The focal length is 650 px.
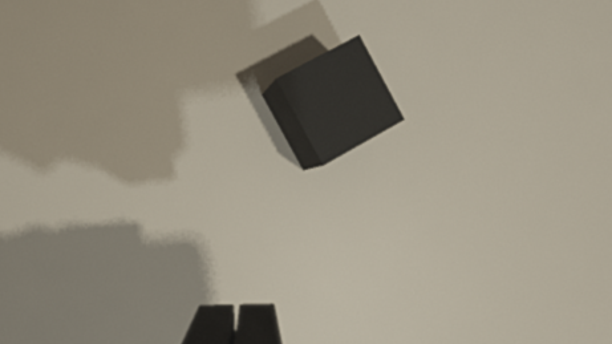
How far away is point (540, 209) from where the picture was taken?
25.6 cm

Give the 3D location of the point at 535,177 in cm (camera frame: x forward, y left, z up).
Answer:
(25.6, -8.9, -0.2)

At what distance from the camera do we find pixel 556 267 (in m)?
0.256

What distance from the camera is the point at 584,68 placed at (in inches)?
10.35

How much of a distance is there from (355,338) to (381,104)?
8.6 cm

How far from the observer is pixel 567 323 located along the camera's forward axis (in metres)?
0.256

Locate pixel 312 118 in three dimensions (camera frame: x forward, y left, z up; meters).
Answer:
(0.206, -0.002, 0.017)

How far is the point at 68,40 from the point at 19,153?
0.042 metres

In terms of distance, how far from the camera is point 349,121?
20.9 centimetres

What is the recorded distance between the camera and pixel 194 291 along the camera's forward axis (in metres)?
0.227

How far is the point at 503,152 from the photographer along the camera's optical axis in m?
0.254

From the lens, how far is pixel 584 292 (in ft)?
0.847

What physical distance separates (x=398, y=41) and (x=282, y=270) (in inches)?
3.76

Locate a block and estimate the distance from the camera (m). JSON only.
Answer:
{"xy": [332, 104], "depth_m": 0.208}
